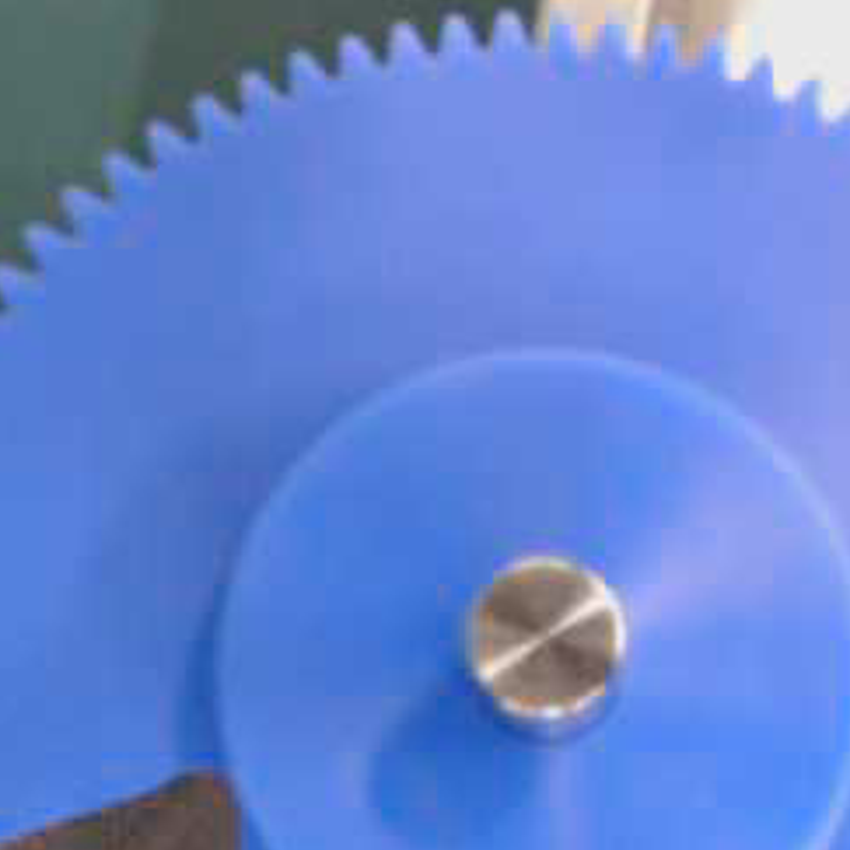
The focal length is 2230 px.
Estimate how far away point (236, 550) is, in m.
0.165
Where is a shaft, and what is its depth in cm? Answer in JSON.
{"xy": [547, 641], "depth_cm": 14.4}
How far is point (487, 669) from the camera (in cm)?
14.3
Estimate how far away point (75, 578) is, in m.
0.166
